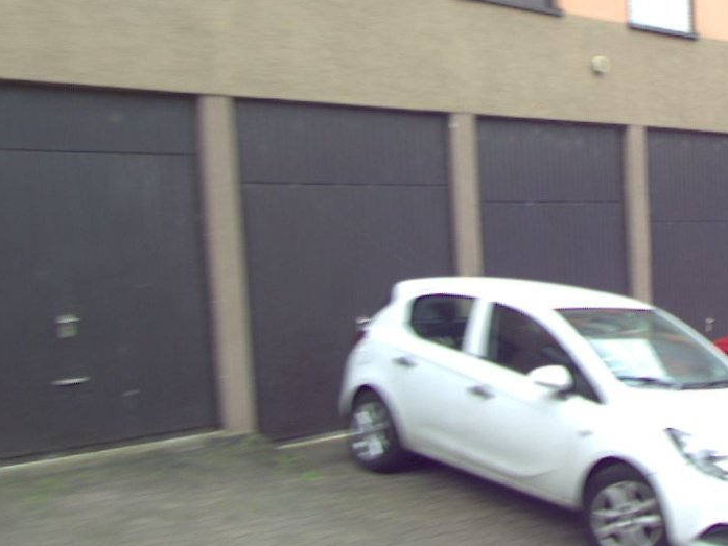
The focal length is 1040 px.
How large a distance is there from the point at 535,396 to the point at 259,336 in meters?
3.14

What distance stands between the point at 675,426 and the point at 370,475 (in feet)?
9.03

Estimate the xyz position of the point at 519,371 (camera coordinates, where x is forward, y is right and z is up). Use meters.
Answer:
(6.89, 1.04, -0.63)

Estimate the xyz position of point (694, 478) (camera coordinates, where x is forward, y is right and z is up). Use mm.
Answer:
(5465, 1808, -1093)

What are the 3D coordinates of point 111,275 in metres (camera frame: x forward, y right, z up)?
(8.30, -1.82, -0.03)

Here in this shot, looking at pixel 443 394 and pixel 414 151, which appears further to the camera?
pixel 414 151

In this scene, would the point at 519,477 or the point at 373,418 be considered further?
the point at 373,418

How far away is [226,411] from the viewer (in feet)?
28.7

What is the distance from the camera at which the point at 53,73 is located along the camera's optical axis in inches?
319

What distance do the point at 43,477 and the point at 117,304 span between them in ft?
4.60

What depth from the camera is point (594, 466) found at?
6066 millimetres

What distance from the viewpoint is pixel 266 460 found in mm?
7936

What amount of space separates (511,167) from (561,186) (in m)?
0.68

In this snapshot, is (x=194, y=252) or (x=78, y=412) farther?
(x=194, y=252)

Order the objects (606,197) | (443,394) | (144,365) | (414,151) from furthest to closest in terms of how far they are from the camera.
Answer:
(606,197) → (414,151) → (144,365) → (443,394)

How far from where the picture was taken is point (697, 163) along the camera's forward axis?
476 inches

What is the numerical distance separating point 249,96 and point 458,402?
130 inches

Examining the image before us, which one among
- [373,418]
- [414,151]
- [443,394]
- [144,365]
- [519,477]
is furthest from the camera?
[414,151]

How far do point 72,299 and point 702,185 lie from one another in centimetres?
737

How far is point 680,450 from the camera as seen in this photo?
219 inches

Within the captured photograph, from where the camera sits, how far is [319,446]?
8818 mm

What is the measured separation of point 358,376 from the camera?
26.3 ft

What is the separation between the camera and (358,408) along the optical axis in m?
8.02
